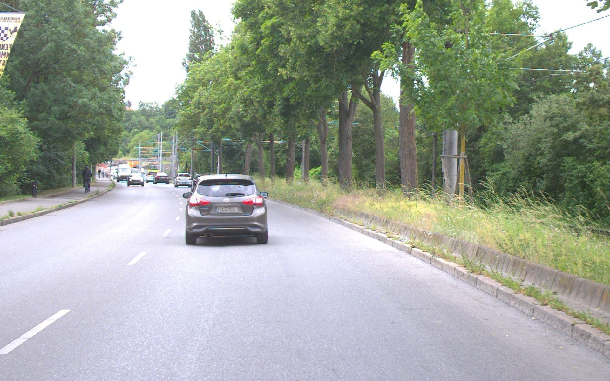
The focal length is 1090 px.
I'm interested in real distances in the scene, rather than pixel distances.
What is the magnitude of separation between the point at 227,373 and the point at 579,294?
16.1 ft

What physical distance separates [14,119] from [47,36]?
44.3 ft

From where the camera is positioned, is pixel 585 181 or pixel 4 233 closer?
pixel 4 233

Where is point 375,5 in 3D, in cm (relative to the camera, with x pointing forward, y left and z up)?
(3366, -223, 556)

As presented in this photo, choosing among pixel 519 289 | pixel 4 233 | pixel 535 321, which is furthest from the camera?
pixel 4 233

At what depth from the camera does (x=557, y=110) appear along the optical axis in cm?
5739

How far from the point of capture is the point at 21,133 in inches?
1949

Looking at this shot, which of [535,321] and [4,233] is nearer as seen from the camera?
[535,321]

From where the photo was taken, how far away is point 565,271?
42.4 ft

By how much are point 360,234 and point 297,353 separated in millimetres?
17922

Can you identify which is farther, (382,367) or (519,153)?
(519,153)

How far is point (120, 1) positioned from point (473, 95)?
137ft

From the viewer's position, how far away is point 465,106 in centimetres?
2865

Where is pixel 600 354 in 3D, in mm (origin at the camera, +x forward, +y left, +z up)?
(9182, -2509, -1404)

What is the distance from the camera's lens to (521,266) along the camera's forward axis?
14420 mm

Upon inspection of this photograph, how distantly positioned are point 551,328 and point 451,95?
18951 mm

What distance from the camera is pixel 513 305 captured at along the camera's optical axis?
12.6 metres

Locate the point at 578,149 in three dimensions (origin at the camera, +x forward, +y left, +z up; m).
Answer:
(57.11, -14.46, 1.93)

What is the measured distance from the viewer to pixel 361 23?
33673 millimetres

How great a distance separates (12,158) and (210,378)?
42695 millimetres

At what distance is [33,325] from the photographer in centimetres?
1091

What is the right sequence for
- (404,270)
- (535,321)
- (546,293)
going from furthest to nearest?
(404,270)
(546,293)
(535,321)

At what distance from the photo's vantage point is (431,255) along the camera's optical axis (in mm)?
19135
